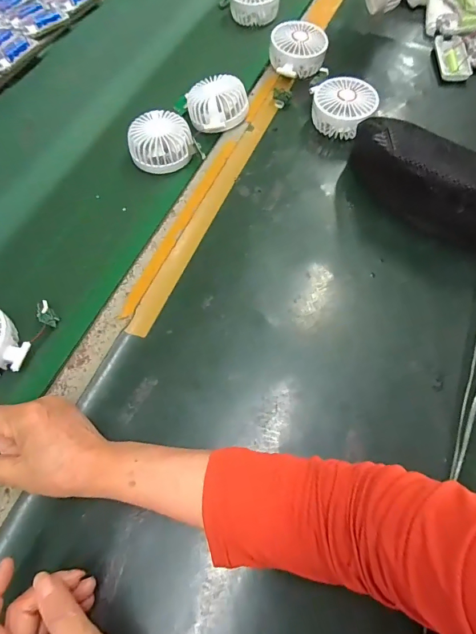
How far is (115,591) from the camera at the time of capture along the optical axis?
0.332 m

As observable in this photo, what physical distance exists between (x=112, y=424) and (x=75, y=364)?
0.082 metres

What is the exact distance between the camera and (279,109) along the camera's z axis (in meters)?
0.588

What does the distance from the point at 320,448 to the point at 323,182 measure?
0.340 metres

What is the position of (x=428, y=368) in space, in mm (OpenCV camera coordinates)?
(202, 54, 412)

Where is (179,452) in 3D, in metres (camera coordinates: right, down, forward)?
(-0.051, 0.118, 0.340)

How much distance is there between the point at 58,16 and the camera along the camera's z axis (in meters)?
0.708

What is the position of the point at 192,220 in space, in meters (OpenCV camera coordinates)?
(-0.058, -0.122, 0.495)

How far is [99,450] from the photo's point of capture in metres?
0.329

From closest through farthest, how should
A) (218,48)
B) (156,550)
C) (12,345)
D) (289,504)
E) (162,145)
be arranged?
1. (289,504)
2. (156,550)
3. (12,345)
4. (162,145)
5. (218,48)

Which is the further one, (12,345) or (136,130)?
(136,130)

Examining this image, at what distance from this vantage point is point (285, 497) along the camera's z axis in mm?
299

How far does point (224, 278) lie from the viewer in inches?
17.99

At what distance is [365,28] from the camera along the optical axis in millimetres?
667

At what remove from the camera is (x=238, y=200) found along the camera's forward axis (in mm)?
509

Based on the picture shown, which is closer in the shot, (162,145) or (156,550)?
(156,550)

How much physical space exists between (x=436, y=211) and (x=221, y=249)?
0.260m

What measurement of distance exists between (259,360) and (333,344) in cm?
8.4

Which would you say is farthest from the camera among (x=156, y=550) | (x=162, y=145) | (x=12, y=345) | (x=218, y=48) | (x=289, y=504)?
(x=218, y=48)

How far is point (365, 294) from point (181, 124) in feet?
1.130

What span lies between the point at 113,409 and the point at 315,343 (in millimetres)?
223

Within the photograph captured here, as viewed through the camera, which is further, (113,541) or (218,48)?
(218,48)

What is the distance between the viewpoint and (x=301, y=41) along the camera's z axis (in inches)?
23.44
